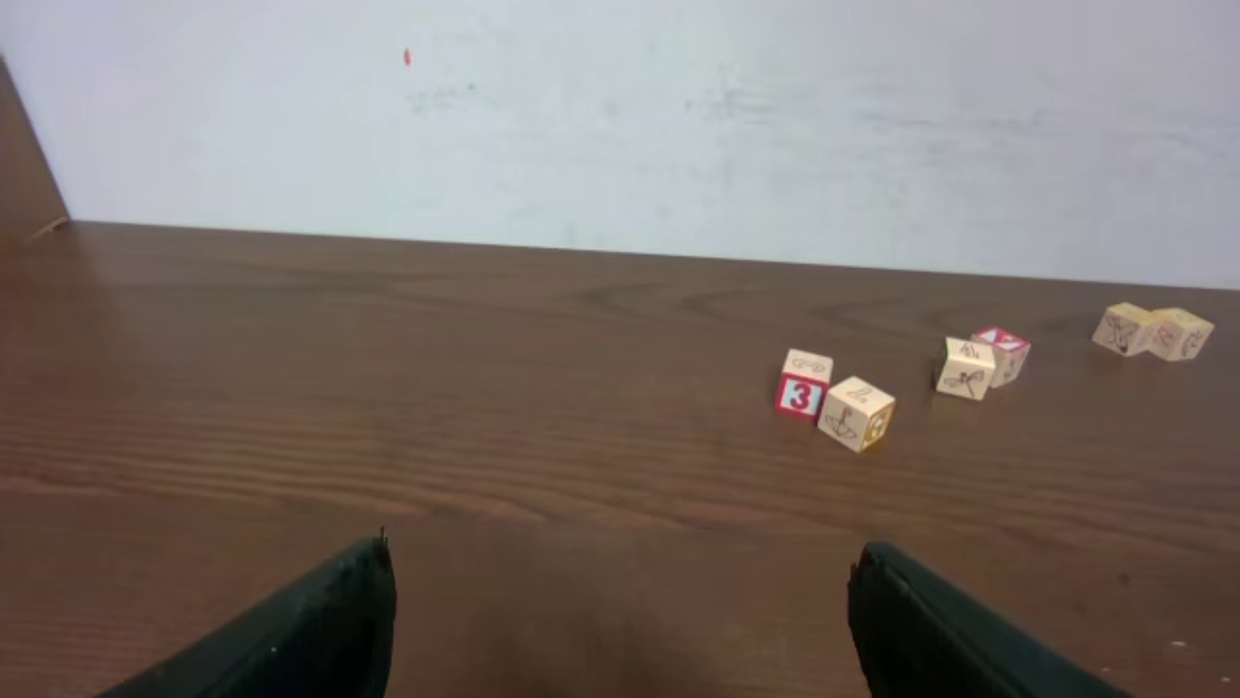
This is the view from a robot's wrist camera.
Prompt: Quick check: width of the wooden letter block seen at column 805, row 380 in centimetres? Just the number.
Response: 2.9

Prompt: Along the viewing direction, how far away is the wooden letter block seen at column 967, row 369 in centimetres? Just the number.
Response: 41.9

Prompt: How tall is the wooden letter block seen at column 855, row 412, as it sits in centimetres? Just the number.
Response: 3.2

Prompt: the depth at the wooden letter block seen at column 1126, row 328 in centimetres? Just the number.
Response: 48.6

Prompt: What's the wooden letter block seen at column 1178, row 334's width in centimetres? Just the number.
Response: 3.8

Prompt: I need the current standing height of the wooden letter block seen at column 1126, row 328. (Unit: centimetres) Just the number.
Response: 3.0

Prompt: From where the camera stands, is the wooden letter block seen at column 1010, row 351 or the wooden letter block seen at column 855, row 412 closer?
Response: wooden letter block seen at column 855, row 412

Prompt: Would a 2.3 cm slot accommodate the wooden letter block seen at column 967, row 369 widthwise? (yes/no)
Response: no

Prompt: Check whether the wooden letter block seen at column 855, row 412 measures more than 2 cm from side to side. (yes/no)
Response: yes

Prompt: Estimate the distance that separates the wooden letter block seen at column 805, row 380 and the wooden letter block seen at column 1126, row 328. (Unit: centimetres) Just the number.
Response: 29.7

